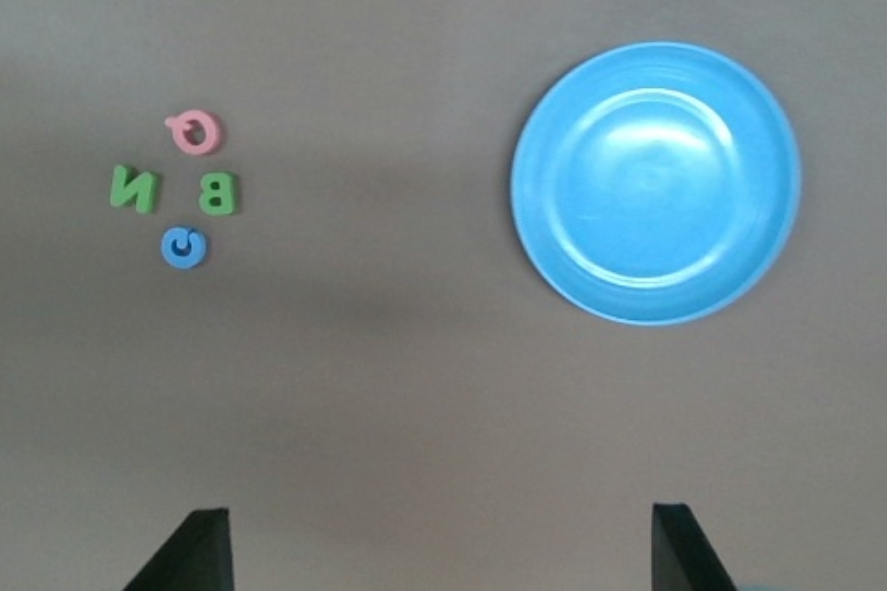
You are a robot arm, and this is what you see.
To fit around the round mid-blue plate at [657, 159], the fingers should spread 19.9 centimetres.
